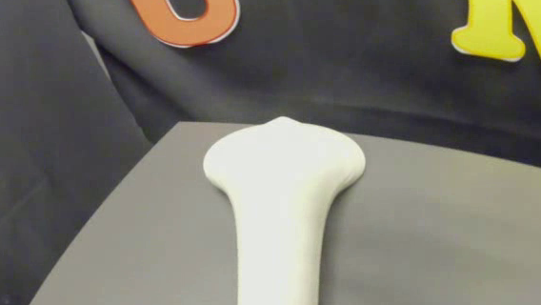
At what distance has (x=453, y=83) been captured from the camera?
1.353ft

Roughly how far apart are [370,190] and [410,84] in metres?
0.35

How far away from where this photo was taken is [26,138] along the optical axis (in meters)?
0.54

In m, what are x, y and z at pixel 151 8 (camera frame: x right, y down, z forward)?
(-0.233, -0.349, 0.518)

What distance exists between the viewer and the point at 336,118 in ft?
1.89

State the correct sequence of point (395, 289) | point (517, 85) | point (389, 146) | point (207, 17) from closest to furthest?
point (395, 289) → point (389, 146) → point (517, 85) → point (207, 17)

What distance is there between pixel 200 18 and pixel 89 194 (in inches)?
22.80

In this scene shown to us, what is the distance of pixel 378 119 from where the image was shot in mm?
536

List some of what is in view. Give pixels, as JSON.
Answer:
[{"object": "white garment steamer", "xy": [277, 268]}]

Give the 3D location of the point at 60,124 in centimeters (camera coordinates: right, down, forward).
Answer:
(-50.5, -11.1, 61.7)

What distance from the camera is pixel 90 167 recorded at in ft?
2.33

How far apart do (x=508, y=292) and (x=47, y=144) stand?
0.83m

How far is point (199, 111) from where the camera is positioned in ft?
2.28

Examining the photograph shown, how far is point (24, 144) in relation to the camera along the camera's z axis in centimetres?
54.2

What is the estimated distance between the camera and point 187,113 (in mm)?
712

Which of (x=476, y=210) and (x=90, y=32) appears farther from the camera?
(x=90, y=32)

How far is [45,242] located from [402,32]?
0.93 metres

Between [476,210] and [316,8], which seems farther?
[316,8]
